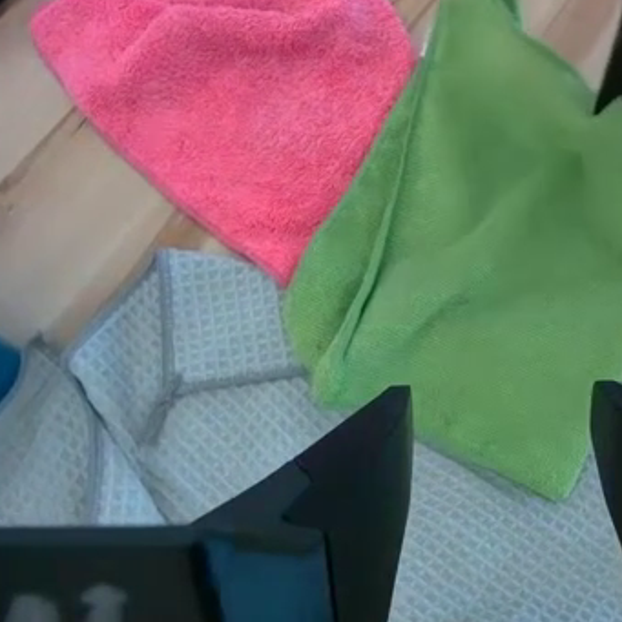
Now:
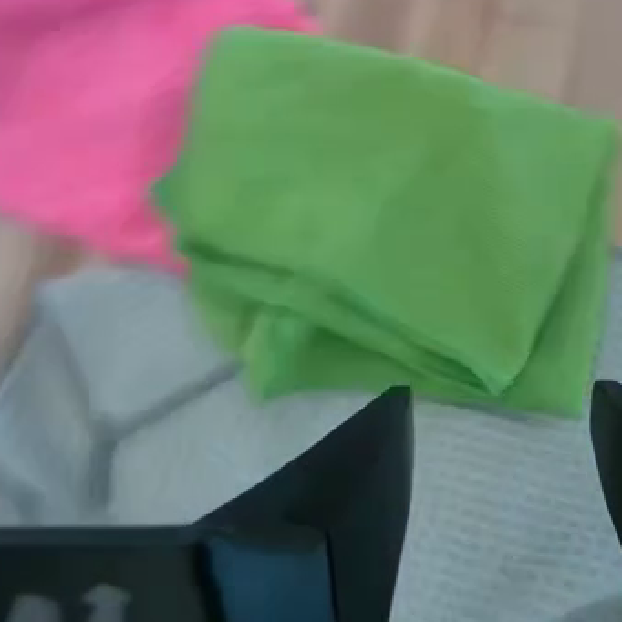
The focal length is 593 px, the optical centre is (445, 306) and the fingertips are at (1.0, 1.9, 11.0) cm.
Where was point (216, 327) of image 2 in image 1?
[297, 335]
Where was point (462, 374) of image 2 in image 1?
[475, 439]
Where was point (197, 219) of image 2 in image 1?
[311, 247]
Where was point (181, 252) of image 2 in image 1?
[291, 268]
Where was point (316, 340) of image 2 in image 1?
[376, 374]
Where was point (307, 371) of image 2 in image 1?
[364, 396]
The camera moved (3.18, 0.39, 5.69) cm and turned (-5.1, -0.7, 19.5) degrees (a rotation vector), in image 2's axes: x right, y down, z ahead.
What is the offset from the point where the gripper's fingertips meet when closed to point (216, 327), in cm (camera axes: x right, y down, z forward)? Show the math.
In image 1: (297, 335)
Lens distortion: small
Without the rotation = (297, 335) rotated by (5.1, 0.7, -19.5) degrees = (314, 329)
Disparity in x = 314 - 216 = 98 px
Pixels from centre = 314 - 445 = -131 px
Depth = (focal length * move right - pixels from centre * move ahead) / disparity = (593 * 3.18 - (-131) * 5.69) / 98 = (1885.74 - (-745.39)) / 98 = 2631.13 / 98 = 26.8 cm
Right of the camera = (x - centre x) * depth / focal length = (216 - 445) * 26.8 / 593 = -10.3 cm
Down from the camera = (y - centre y) * depth / focal length = (327 - 306) * 26.8 / 593 = 0.9 cm
From the fingertips = (right, down, depth) - fingertips = (-10.3, 0.9, 26.8) - (1.0, 1.9, 11.0) = (-11.3, -1.0, 15.8) cm
Would the fingertips close on that exact spot? no
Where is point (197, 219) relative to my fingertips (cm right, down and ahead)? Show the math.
In image 1: (311, 247)
Lens distortion: small
Without the rotation = (311, 247) rotated by (5.1, 0.7, -19.5) degrees = (296, 242)
Disparity in x = 296 - 197 = 99 px
Pixels from centre = 296 - 445 = -149 px
Depth = (focal length * move right - pixels from centre * move ahead) / disparity = (593 * 3.18 - (-149) * 5.69) / 99 = (1885.74 - (-847.81)) / 99 = 2733.55 / 99 = 27.6 cm
Right of the camera = (x - centre x) * depth / focal length = (197 - 445) * 27.6 / 593 = -11.5 cm
Down from the camera = (y - centre y) * depth / focal length = (219 - 306) * 27.6 / 593 = -4.0 cm
From the fingertips = (right, down, depth) - fingertips = (-11.5, -4.0, 27.6) - (1.0, 1.9, 11.0) = (-12.5, -5.9, 16.6) cm
Would the fingertips close on that exact spot? no
